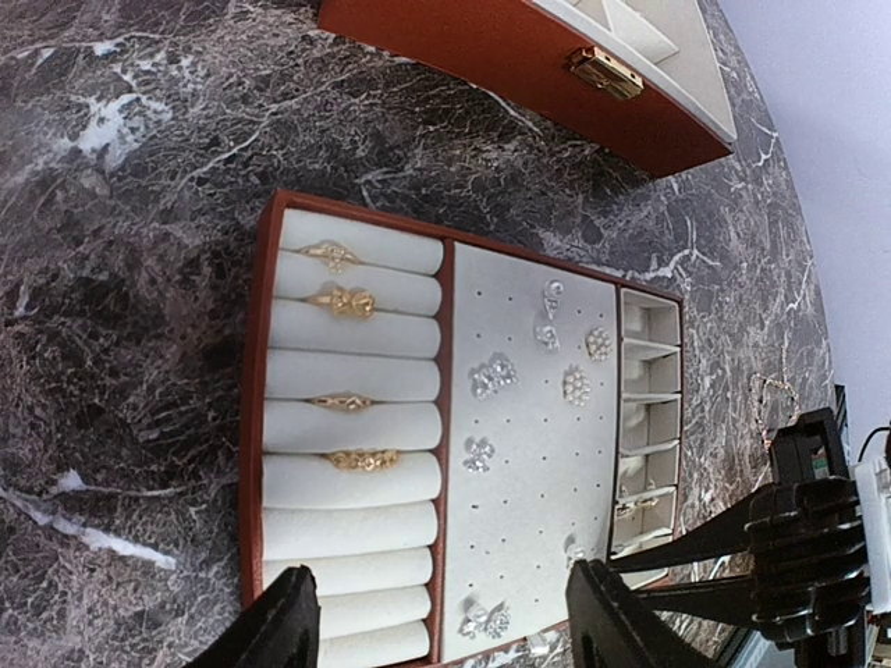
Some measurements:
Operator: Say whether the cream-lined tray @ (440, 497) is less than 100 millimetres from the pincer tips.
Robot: yes
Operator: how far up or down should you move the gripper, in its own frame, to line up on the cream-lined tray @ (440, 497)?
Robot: down 21 millimetres
